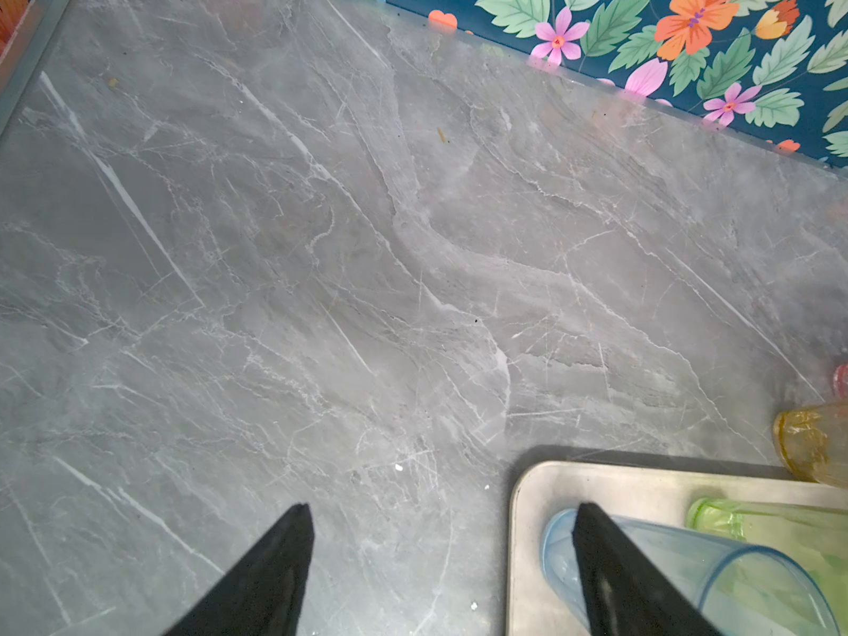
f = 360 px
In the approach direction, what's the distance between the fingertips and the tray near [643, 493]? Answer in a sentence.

The tray lies ahead of the gripper tips, along the gripper axis, by 14.7cm.

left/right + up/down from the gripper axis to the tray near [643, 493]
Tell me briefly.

Move 16.9cm to the right and 17.2cm down.

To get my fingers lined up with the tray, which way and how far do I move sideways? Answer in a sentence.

The off-center distance of the tray from the gripper centerline is 16.9cm to the right.

